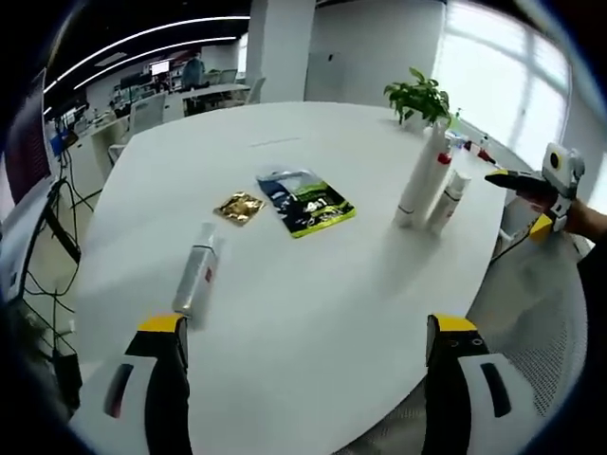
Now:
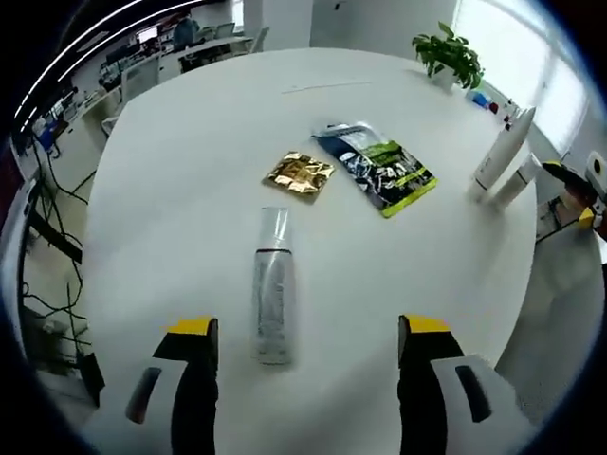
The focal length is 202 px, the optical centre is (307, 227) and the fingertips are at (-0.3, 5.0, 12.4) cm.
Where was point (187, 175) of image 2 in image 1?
[166, 202]
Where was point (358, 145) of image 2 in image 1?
[291, 186]
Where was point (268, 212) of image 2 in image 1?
[207, 226]
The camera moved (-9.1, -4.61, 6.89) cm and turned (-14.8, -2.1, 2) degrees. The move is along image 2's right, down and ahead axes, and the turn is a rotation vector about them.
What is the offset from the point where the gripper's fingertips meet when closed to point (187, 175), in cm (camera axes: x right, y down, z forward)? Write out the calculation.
Match in image 1: (166, 202)
Lens distortion: too large to triangulate
Depth ≈ 22.1 cm
Right of the camera ≈ -15.6 cm
Down from the camera ≈ -6.7 cm
Offset = (right, down, depth) - fingertips = (-15.6, -6.7, 22.1) - (-0.3, 5.0, 12.4) = (-15.3, -11.7, 9.7) cm
Between the fingers? no
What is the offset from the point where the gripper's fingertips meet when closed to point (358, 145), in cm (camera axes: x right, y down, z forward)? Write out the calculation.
Match in image 1: (291, 186)
Lens distortion: too large to triangulate
Depth ≈ 25.6 cm
Right of the camera ≈ 7.1 cm
Down from the camera ≈ -11.3 cm
Offset = (right, down, depth) - fingertips = (7.1, -11.3, 25.6) - (-0.3, 5.0, 12.4) = (7.4, -16.3, 13.2) cm
Between the fingers? no
